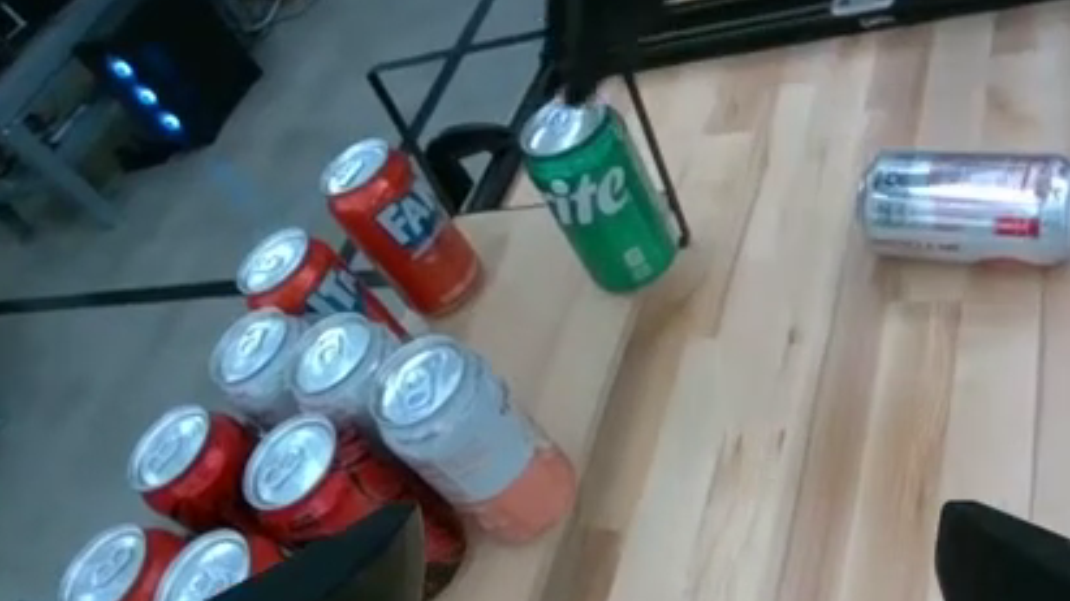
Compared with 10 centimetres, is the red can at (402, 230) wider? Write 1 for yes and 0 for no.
0
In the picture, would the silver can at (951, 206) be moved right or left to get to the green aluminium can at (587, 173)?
left
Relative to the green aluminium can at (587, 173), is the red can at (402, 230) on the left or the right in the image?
left
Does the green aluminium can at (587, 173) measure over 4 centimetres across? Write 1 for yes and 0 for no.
1
